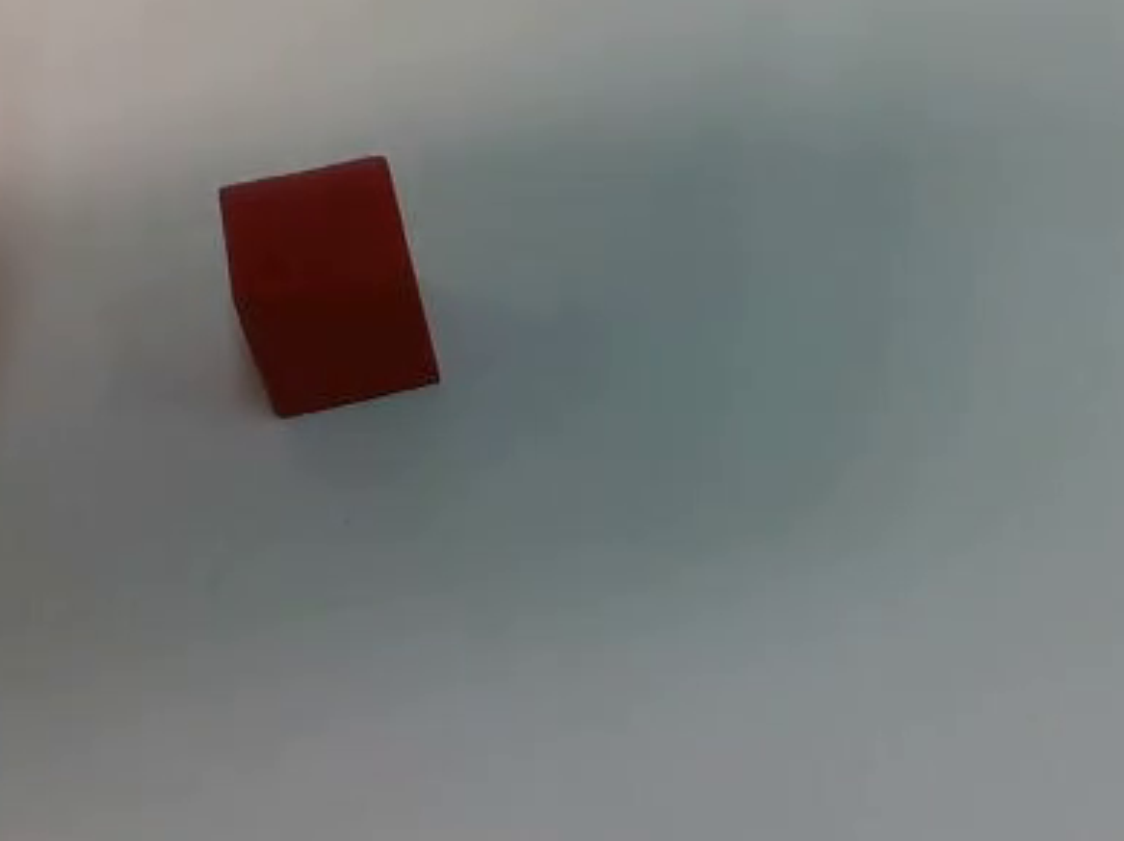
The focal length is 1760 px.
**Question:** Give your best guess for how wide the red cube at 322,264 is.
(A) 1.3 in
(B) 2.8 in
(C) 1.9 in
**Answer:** C

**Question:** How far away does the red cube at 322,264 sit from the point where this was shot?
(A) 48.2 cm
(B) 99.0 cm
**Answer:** A

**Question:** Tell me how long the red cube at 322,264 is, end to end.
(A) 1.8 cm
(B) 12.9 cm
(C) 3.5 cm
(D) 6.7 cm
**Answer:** D

